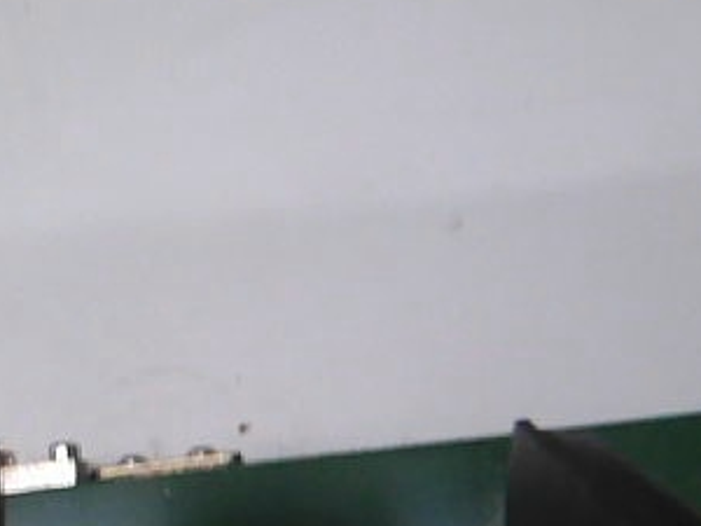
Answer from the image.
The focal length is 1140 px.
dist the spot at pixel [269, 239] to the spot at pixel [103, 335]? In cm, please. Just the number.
5.5

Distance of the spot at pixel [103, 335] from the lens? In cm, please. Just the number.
32.1

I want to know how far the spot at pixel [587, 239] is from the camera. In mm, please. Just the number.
334

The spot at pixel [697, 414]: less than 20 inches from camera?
Yes.

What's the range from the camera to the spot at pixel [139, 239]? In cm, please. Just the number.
32.9

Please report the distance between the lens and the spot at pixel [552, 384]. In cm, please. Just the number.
32.1

